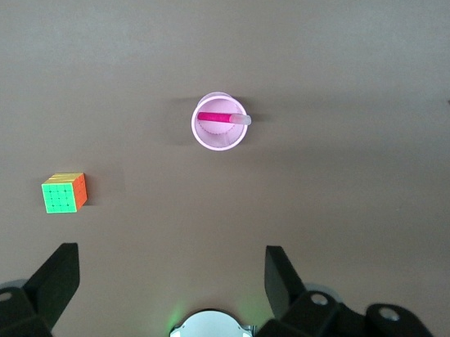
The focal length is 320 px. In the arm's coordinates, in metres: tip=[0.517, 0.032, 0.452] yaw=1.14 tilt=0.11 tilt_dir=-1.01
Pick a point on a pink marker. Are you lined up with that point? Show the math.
Pink marker: at (210, 116)
Spot straight below the gripper: (199, 141)
Error right in the image ≈ 0.018 m
Error up in the image ≈ 0.037 m
Image right, in the arm's axes = (cos(yaw), sin(yaw)) = (cos(1.14), sin(1.14)) = (0.418, 0.909)
Image up, in the arm's axes = (-sin(yaw), cos(yaw)) = (-0.909, 0.418)
Move = error right × image right + error up × image up = 0.018 × (0.418, 0.909) + 0.037 × (-0.909, 0.418) = (-0.026, 0.032) m
Goal = tip + move = (0.517, 0.032) + (-0.026, 0.032) = (0.491, 0.064) m
Distance to move = √((-0.026)² + 0.032²) = 0.041 m
Lined up (within 0.02 m)? 0.041 ≥ 0.02, so no
